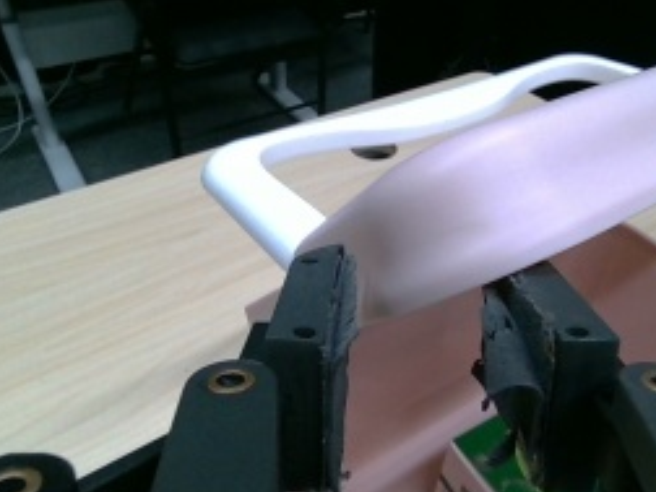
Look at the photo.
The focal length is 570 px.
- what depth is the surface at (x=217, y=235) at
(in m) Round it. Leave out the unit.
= 0.49
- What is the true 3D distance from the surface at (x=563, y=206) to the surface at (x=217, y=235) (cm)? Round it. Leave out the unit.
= 42
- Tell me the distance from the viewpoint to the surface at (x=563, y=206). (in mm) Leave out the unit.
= 92
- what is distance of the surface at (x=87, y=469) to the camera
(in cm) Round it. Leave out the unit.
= 33
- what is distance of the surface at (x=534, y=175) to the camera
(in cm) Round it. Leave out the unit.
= 9
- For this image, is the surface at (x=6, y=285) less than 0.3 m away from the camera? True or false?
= False
